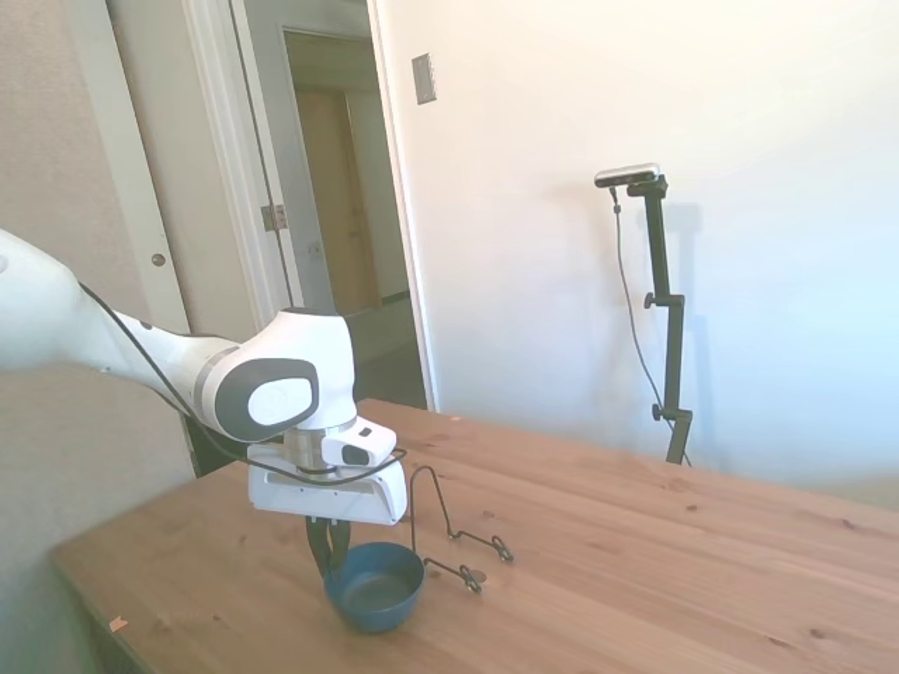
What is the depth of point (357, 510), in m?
0.653
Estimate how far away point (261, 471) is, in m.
0.677
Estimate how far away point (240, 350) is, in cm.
56.8
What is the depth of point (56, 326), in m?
0.426
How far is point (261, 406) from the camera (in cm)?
54.6
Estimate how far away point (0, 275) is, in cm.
38.8
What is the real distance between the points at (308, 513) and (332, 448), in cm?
11.0
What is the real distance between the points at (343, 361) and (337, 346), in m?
0.019
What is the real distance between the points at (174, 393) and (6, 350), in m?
0.206
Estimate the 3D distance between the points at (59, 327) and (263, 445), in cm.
30.1
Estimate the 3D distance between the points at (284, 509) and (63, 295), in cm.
36.2
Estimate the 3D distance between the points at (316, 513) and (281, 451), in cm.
8.6
